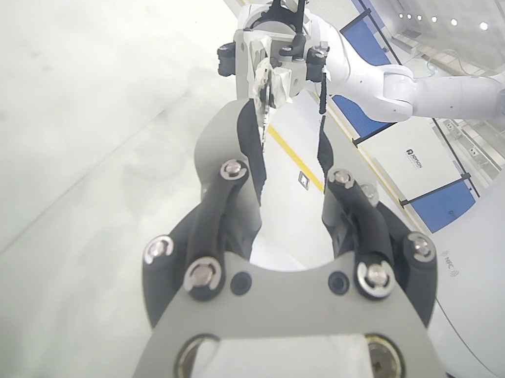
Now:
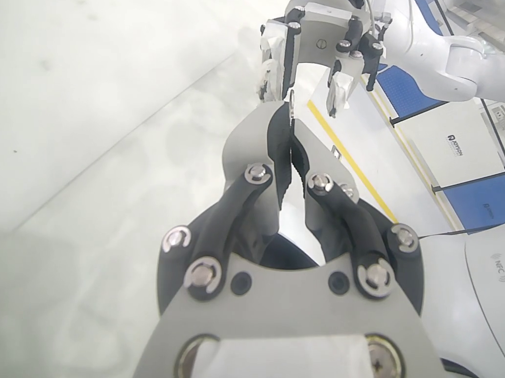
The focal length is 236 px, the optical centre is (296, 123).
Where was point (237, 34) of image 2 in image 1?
[192, 73]
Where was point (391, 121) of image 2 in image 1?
[354, 142]
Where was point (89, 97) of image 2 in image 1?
[44, 142]
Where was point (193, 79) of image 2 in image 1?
[148, 118]
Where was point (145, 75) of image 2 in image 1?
[99, 117]
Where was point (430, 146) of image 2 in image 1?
[392, 162]
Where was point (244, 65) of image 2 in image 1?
[200, 101]
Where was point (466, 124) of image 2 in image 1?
[421, 138]
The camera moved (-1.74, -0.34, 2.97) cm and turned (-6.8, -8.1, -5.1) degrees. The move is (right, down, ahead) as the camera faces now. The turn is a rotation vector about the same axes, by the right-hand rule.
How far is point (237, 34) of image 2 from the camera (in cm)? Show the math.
Match in image 1: (192, 73)
Lens distortion: small
Without the rotation = (192, 73) rotated by (6.8, 8.1, 5.1) degrees = (233, 39)
Shift in y = 39 - 34 = 5 px, too small to triangulate
Estimated depth: about 37.7 cm
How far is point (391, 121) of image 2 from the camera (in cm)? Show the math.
Match in image 1: (354, 142)
Lens distortion: small
Without the rotation = (354, 142) rotated by (6.8, 8.1, 5.1) degrees = (390, 121)
Shift in x = 390 - 391 = -1 px, too small to triangulate
Estimated depth: about 350.9 cm
